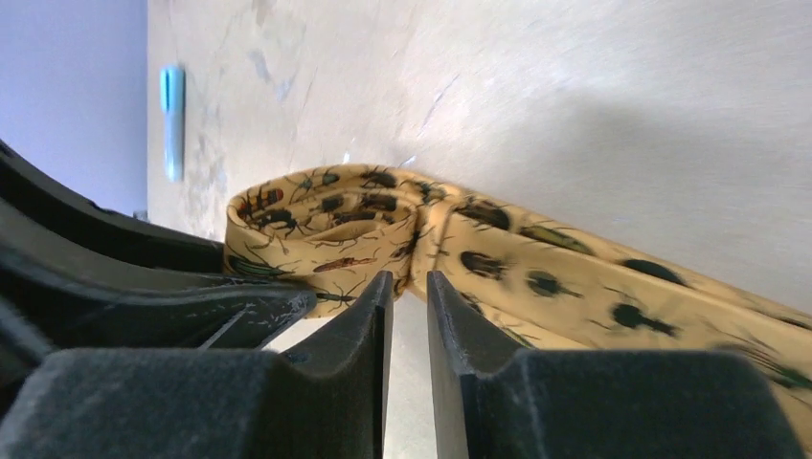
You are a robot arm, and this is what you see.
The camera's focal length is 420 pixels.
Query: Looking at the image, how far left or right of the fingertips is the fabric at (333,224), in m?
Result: 0.04m to the left to line up with the fabric at (333,224).
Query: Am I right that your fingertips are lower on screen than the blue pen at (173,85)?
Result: Yes.
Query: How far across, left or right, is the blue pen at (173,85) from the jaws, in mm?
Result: Probably 241mm to the left.
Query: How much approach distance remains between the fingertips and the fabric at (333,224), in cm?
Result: Approx. 5cm.
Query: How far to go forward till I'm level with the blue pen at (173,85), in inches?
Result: About 12in, forward only.
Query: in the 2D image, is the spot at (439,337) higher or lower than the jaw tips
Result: In the 2D image, the spot at (439,337) appears lower than the jaw tips.
